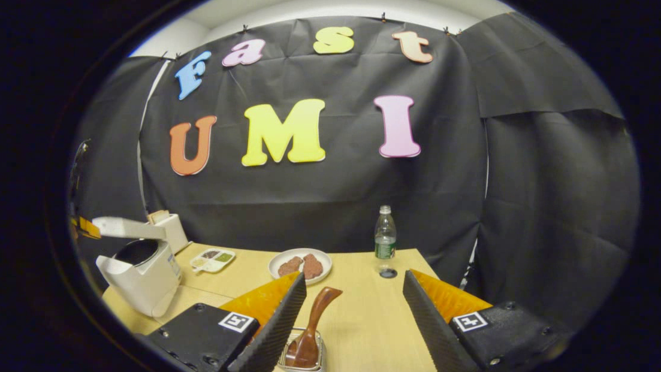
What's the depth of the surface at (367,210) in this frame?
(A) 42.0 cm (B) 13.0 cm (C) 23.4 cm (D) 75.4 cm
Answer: (D) 75.4 cm
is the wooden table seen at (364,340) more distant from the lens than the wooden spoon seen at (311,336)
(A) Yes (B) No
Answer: (A) Yes
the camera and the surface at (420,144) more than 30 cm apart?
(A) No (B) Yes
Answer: (B) Yes
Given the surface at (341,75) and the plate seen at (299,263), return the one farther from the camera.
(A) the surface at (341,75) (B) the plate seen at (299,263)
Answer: (A) the surface at (341,75)
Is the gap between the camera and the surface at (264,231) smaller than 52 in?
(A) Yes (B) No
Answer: (A) Yes
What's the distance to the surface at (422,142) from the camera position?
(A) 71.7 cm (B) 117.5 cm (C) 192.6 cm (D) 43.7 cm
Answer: (A) 71.7 cm
